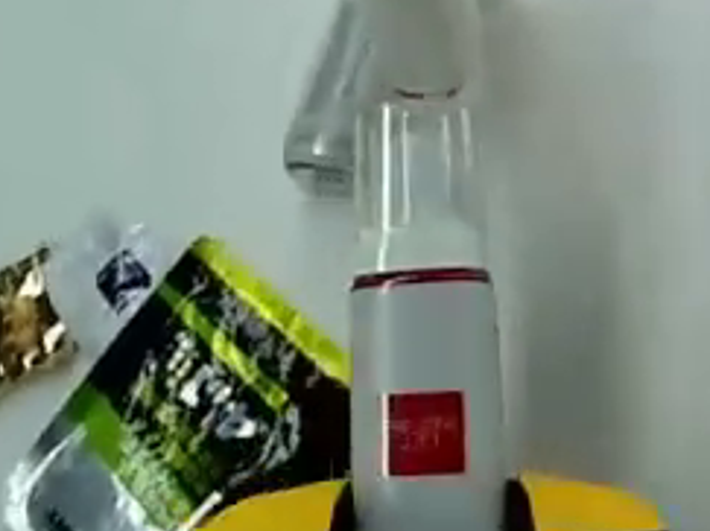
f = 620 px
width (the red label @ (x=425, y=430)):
1.4 centimeters
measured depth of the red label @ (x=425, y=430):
10.1 centimeters
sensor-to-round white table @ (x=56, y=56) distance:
32.5 centimeters
